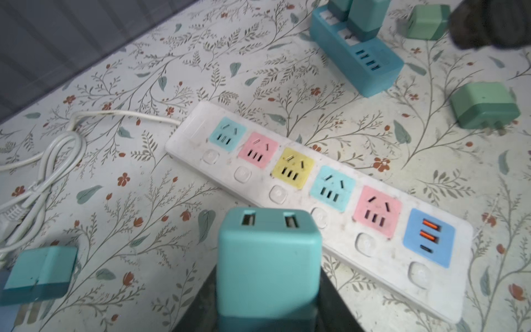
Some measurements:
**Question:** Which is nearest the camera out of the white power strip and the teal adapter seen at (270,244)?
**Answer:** the teal adapter

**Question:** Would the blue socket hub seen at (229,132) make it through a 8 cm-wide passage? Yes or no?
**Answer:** yes

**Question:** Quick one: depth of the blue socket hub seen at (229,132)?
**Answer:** 21.5 cm

